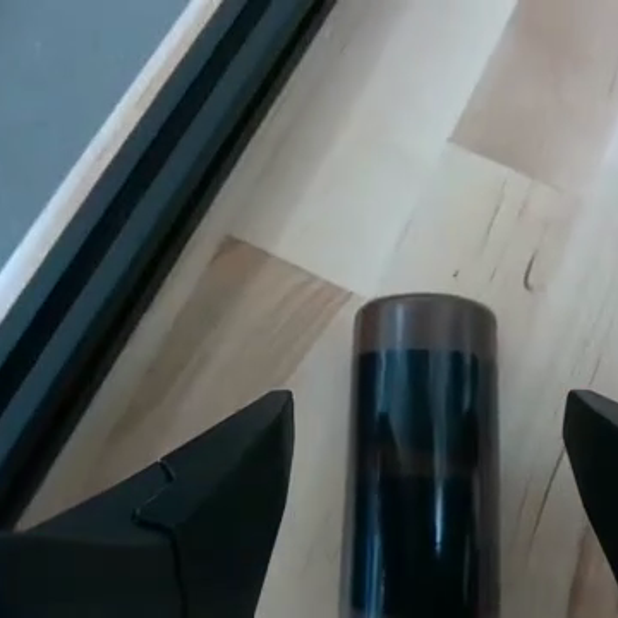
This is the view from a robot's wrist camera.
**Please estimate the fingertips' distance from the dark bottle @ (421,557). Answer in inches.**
1.1 inches

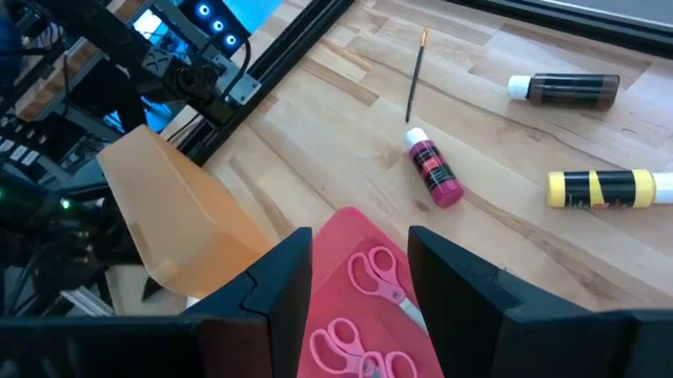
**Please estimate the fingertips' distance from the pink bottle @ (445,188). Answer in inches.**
10.8 inches

